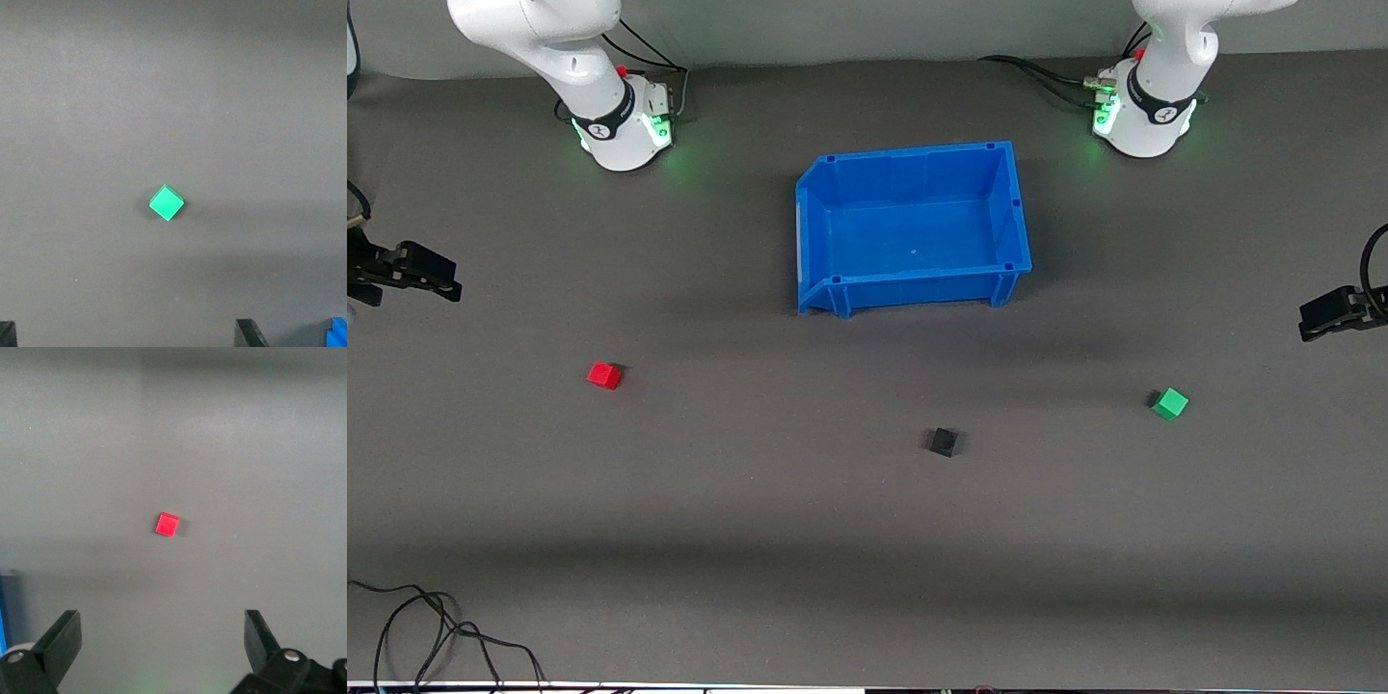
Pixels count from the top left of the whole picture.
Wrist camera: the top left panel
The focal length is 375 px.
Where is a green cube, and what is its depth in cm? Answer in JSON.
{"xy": [168, 202], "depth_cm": 52.7}
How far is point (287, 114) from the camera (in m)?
0.53
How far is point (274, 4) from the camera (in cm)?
49.9
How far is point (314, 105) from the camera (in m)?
0.53
